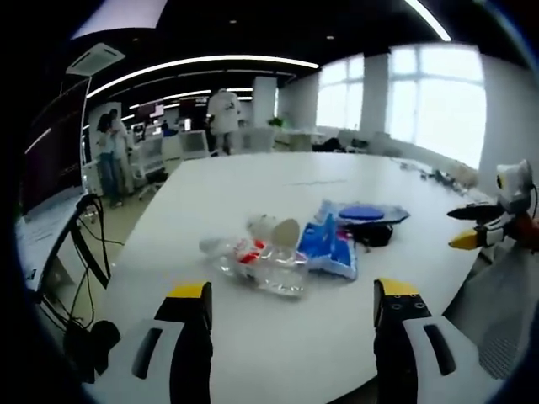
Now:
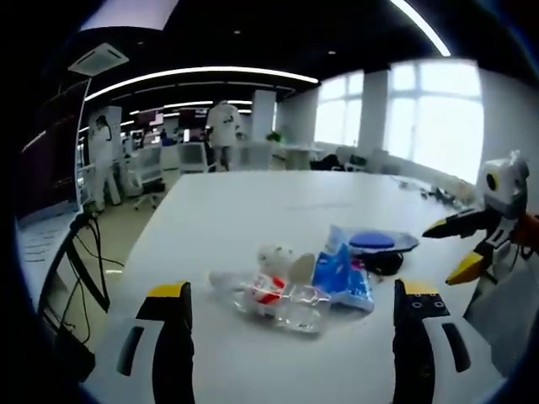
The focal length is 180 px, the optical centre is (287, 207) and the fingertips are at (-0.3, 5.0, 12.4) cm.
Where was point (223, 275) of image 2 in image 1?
[212, 240]
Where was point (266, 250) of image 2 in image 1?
[253, 218]
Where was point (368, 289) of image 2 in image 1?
[353, 259]
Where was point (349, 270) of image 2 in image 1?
[334, 239]
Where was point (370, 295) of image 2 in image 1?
[354, 264]
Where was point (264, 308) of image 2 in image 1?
[245, 268]
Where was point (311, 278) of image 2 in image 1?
[296, 244]
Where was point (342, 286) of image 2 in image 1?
[325, 253]
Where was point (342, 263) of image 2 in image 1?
[327, 232]
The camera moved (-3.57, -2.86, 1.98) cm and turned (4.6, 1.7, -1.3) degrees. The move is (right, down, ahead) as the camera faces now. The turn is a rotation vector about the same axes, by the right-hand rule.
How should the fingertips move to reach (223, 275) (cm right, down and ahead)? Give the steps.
In image 1: (212, 240)
Lens distortion: too large to triangulate
Estimated depth ~ 23.9 cm
Right of the camera ~ -9.4 cm
Down from the camera ~ 10.0 cm
Offset = (right, down, depth) - fingertips = (-9.4, 10.0, 23.9) - (-0.3, 5.0, 12.4) = (-9.1, 5.0, 11.5) cm
Between the fingers? no
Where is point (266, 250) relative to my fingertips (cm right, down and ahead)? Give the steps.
In image 1: (253, 218)
Lens distortion: small
Corrected for the turn = (253, 218) rotated by (-4.6, -1.7, 1.3) degrees = (247, 232)
Parallax in x = 247 - 266 = -19 px
Pixels from centre = 247 - 287 = -40 px
Depth = (focal length * move right - pixels from centre * move ahead) / parallax = (180 * (-3.57) - (-40) * 1.98) / (-19) = (-642.6 - (-79.2)) / (-19) = -563.4 / (-19) = 29.7 cm
Right of the camera ~ -3.6 cm
Down from the camera ~ 7.2 cm
Offset = (right, down, depth) - fingertips = (-3.6, 7.2, 29.7) - (-0.3, 5.0, 12.4) = (-3.3, 2.2, 17.3) cm
Between the fingers? no
